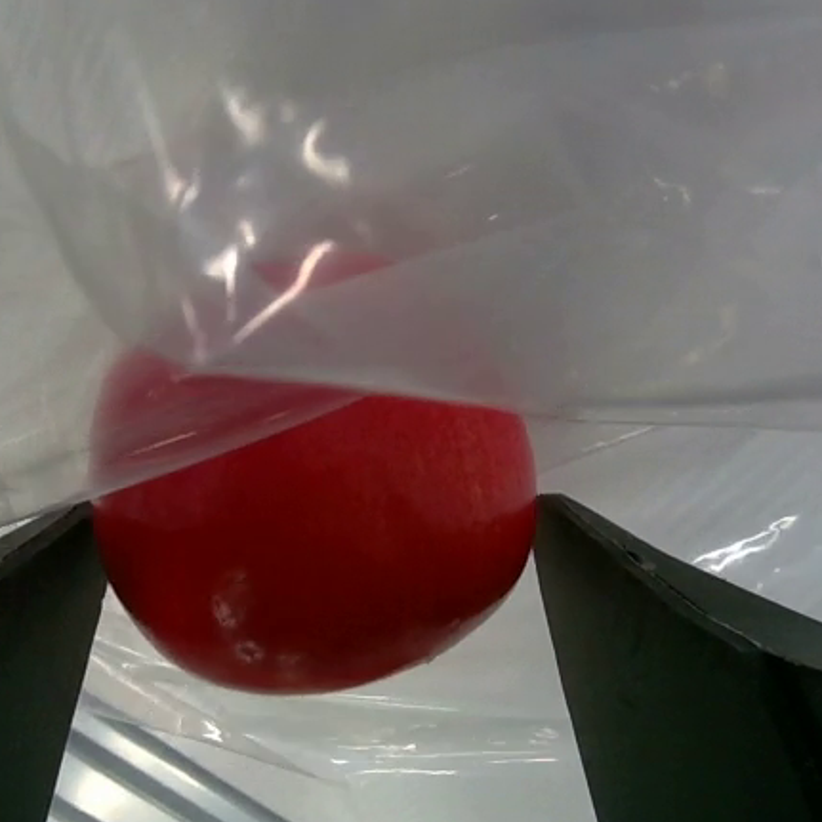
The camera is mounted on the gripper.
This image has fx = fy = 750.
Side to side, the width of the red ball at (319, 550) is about 0.043 m.
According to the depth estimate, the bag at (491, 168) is 0.156 m from the camera.
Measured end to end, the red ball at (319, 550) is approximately 0.074 m.
